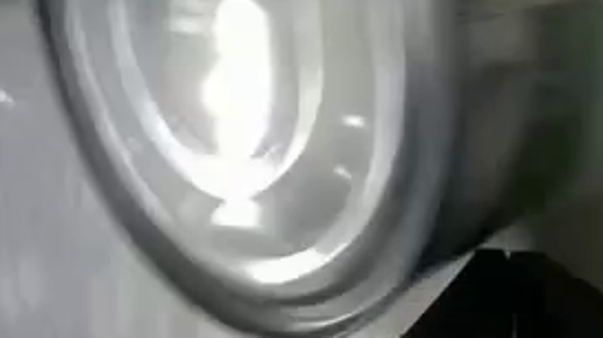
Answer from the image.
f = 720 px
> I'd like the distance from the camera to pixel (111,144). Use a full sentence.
Judging by eye, pixel (111,144) is 154 mm from the camera.
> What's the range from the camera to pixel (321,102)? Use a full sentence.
Judging by eye, pixel (321,102) is 112 mm from the camera.
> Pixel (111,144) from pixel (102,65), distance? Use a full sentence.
A string stretched from pixel (111,144) to pixel (102,65) would measure 16 mm.
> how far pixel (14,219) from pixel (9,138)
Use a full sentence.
Pixel (9,138) lies at a distance from pixel (14,219) of about 38 mm.
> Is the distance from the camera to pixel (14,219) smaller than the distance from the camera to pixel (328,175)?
no
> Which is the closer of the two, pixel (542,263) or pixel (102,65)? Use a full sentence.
Out of pixel (542,263) and pixel (102,65), closest to the camera is pixel (542,263).
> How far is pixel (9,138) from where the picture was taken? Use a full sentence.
The range from the camera to pixel (9,138) is 246 mm.
